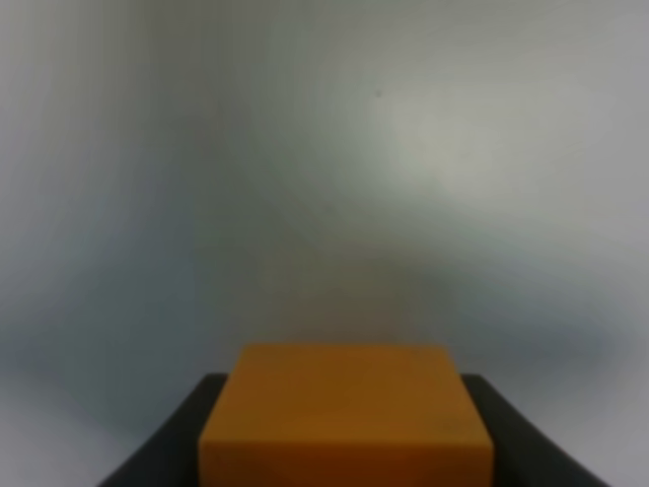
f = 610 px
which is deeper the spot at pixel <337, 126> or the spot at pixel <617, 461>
the spot at pixel <617, 461>

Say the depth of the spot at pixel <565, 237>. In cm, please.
13.9 centimetres

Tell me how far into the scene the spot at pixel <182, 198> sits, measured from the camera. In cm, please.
13.9 centimetres

